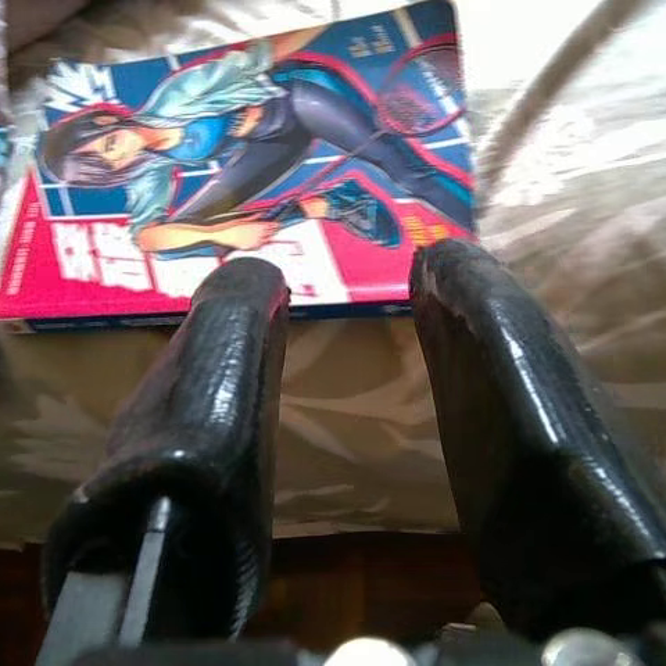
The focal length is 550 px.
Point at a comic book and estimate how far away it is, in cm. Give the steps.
Location: (308, 151)
Edges: (27, 178), (468, 153)
Span in the image = sqrt((468 - 27)**2 + (178 - 153)**2) = 442 px
True span ~ 21.2 cm
Distance = focal length * true span / span in the image = 550 * 21.2 / 442 = 26.4 cm
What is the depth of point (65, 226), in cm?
25.8
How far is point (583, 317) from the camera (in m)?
0.23
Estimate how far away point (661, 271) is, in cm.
22.3
